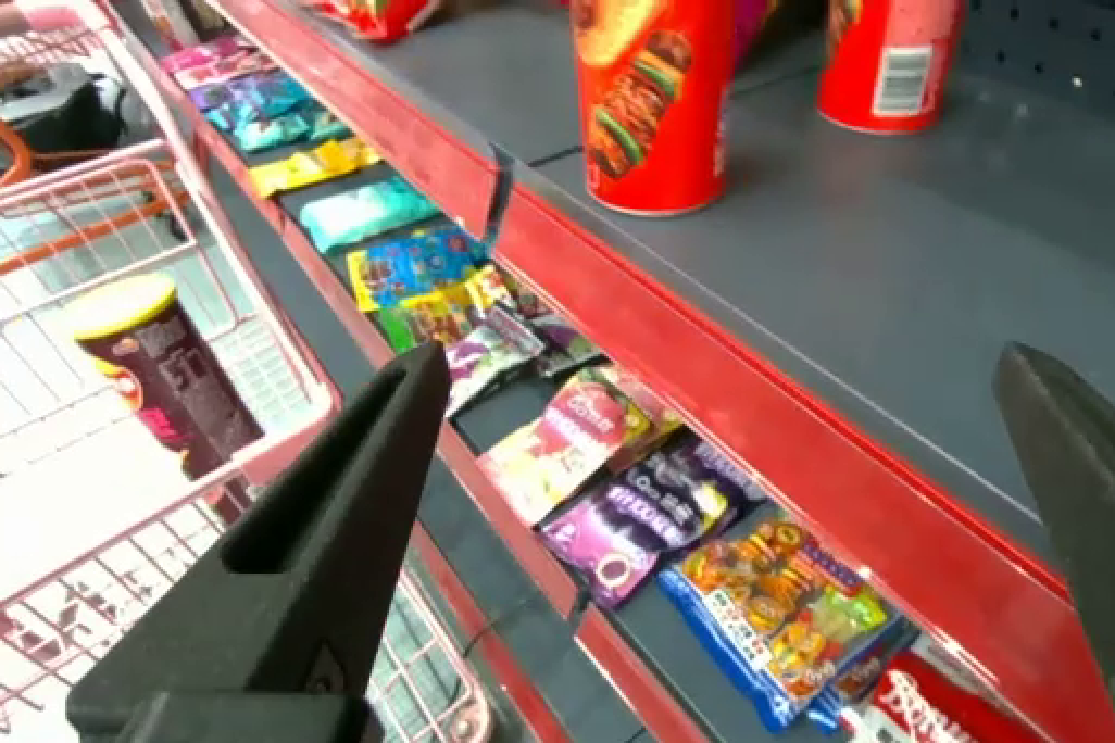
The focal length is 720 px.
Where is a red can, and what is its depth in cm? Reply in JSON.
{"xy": [653, 44], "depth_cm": 25.4}
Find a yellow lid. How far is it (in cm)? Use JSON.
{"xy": [131, 300], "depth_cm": 46.9}
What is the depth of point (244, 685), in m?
0.066
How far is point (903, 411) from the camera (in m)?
0.232
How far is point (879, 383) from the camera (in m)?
0.242
